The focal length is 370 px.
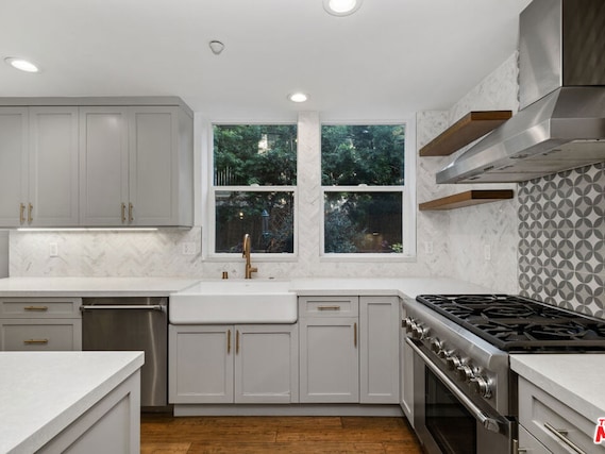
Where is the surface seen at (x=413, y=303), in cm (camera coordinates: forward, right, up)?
(217, 65, -45)

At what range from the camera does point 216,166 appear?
347 centimetres

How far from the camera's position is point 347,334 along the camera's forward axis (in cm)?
262

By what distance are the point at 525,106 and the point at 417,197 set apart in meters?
1.56

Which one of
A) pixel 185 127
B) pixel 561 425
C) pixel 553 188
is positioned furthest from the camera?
pixel 185 127

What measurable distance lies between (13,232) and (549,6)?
13.4 feet

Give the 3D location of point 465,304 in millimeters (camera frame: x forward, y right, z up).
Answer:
(1966, 865, -413)

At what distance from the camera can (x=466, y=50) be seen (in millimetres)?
2171

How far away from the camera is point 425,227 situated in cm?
325

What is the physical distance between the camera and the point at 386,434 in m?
2.43

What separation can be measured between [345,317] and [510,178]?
137 cm

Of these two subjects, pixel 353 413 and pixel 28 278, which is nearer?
pixel 353 413

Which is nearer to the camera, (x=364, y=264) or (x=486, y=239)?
(x=486, y=239)

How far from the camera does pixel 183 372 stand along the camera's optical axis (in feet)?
8.52

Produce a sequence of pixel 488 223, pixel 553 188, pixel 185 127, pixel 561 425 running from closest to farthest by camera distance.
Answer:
pixel 561 425
pixel 553 188
pixel 488 223
pixel 185 127

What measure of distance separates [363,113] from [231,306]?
198cm

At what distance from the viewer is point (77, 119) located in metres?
2.94

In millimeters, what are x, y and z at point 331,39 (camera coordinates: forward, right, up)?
(2056, 159, 1037)

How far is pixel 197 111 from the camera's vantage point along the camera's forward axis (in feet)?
10.7

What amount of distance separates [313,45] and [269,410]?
2.44 metres

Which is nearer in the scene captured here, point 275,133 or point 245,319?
point 245,319

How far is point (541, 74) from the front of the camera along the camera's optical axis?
1.61 meters

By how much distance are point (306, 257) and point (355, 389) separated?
45.3 inches
